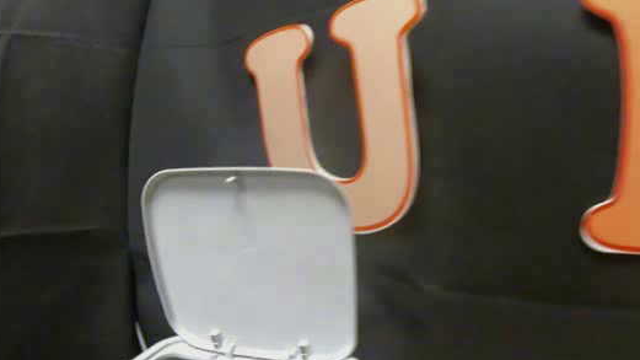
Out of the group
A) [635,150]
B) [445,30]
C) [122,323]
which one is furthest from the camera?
[122,323]

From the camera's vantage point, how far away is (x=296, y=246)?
0.31 m

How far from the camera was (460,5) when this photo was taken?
14.47 inches

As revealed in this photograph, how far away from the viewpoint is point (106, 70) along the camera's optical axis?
0.66 m

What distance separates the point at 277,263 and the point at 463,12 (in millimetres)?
338

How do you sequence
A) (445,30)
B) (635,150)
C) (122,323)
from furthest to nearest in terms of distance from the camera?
(122,323) → (445,30) → (635,150)

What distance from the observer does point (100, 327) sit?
0.58 metres

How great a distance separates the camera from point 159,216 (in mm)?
327

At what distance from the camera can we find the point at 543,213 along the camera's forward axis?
0.33 m

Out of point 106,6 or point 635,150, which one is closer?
point 635,150

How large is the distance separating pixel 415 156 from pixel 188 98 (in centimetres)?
44.7

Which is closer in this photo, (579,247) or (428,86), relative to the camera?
(579,247)

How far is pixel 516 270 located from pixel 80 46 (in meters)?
0.79

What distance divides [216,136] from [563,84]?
1.640ft

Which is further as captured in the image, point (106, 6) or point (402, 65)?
point (106, 6)

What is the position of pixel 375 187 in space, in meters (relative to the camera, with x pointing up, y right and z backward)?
(-0.010, 0.063, -0.450)

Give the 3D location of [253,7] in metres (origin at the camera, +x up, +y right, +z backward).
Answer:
(0.306, -0.115, -0.565)

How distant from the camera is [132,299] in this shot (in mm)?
571

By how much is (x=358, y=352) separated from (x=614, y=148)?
0.46 m

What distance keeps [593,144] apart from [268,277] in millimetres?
319

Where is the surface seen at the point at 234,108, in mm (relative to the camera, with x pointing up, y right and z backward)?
(124, -134, -590)

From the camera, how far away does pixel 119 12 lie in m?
0.69

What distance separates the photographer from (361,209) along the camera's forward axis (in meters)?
0.47
